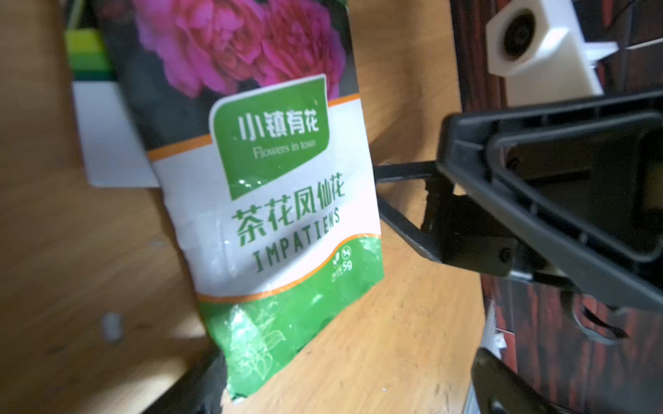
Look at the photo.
From the look of it, the surface at (380, 410) is 18.1 cm from the camera.
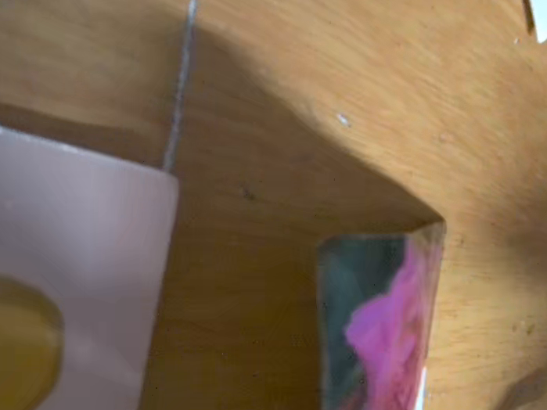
From the look of it, the surface at (125, 301) is 9.2 cm from the camera.
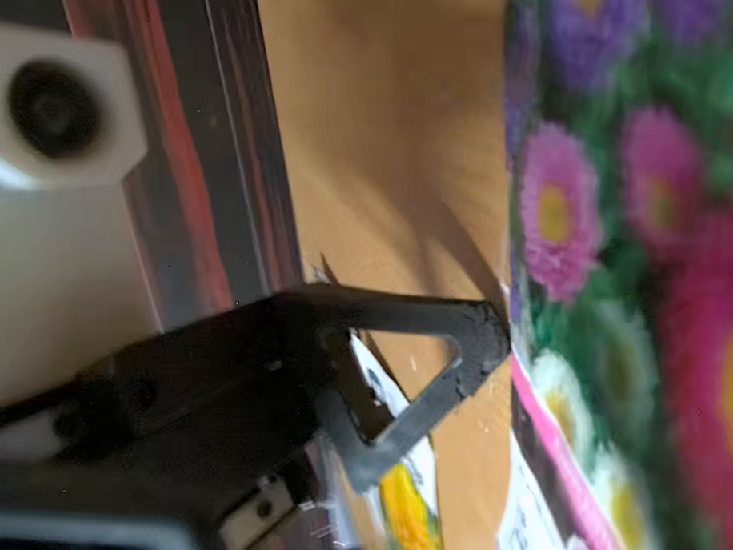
From the look of it, the surface at (602, 222) is 9.1 cm from the camera.
